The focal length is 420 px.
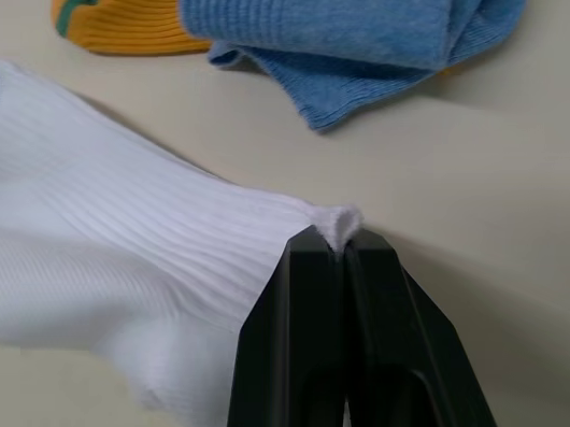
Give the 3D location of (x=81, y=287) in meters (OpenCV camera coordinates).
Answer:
(-0.058, 0.021, 0.121)

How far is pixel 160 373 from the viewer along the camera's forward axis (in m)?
0.10

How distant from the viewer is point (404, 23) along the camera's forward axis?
10.5 centimetres

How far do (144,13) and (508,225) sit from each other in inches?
6.28

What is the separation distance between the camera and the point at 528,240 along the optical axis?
10.3 centimetres

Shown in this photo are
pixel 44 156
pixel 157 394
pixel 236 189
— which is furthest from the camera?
pixel 44 156

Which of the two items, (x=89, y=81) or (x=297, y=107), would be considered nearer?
(x=297, y=107)

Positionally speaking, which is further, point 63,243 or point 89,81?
point 89,81

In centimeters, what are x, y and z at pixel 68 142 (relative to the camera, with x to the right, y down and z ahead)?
(-8.1, -2.6, 15.6)

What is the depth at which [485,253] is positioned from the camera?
0.10 m

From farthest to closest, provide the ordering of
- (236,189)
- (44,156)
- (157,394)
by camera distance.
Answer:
1. (44,156)
2. (236,189)
3. (157,394)

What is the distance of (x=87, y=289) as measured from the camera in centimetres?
12.0

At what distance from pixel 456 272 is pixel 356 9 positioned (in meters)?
0.07

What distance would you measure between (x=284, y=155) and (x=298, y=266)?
6.4cm

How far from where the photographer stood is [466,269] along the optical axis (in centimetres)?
10.5

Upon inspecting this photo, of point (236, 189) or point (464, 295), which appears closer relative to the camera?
point (464, 295)

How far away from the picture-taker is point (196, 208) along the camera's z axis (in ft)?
0.41

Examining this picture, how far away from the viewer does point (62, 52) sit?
0.624 ft

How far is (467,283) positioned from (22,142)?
6.39 inches

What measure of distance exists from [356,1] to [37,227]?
0.13 metres

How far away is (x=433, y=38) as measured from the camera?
103mm

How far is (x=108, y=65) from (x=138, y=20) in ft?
0.07

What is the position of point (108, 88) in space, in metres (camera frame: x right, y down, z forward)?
(-0.073, -0.051, 0.172)
